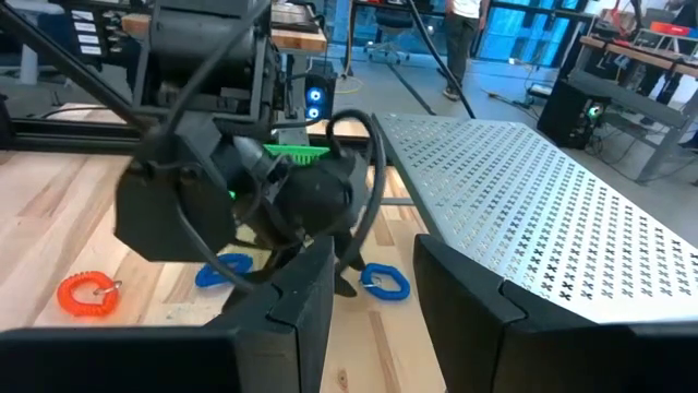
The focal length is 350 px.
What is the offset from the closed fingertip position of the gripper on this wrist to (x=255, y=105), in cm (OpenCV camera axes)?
(-6.7, -7.5, 11.0)

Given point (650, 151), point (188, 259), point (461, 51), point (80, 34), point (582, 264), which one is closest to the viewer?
point (188, 259)

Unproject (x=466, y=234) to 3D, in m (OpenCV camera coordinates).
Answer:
(0.088, 0.028, 0.263)

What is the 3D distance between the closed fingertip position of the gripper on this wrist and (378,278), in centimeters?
30.1

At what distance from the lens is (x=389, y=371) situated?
1.022 ft

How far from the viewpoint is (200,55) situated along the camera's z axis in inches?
8.55

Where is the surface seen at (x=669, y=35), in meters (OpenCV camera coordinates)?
(2.526, -1.263, 2.775)

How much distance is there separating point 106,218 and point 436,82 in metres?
4.272

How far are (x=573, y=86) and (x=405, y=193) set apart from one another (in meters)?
3.174

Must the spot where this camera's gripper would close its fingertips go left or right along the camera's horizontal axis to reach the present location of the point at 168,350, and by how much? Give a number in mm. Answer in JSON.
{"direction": "left", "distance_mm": 28}

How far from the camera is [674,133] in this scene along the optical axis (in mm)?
2498

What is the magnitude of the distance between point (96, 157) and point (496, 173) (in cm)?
54.8

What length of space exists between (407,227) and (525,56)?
16.169 ft

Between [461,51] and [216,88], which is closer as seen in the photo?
[216,88]

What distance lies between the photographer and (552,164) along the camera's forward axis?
0.393 meters

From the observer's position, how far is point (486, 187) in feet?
1.076

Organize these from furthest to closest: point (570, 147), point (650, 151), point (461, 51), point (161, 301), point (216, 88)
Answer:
point (461, 51), point (570, 147), point (650, 151), point (161, 301), point (216, 88)

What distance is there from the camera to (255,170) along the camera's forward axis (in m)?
0.263

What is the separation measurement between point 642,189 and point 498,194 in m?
2.971

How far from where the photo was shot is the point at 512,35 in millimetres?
4453

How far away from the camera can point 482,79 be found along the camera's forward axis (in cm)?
420.7

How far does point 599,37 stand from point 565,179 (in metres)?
3.603

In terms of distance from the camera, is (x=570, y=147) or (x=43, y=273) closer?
(x=43, y=273)

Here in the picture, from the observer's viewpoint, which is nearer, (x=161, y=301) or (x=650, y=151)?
(x=161, y=301)

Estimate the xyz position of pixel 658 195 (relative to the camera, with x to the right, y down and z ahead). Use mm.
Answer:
(2183, -3, 2475)

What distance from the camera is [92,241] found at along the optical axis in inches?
15.21

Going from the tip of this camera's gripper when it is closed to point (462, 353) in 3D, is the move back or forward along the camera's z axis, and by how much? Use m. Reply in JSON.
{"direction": "back", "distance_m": 0.036}
